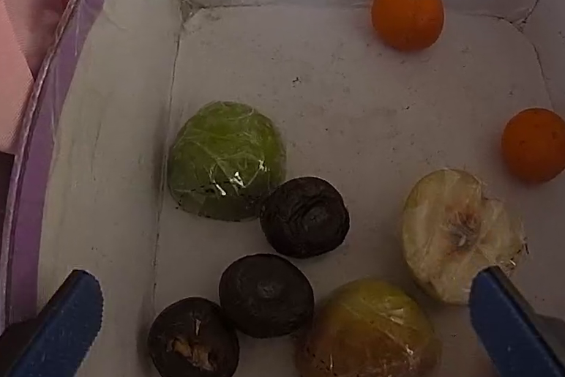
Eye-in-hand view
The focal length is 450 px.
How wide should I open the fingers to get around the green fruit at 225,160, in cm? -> 5.5 cm
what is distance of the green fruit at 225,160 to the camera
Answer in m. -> 0.200 m
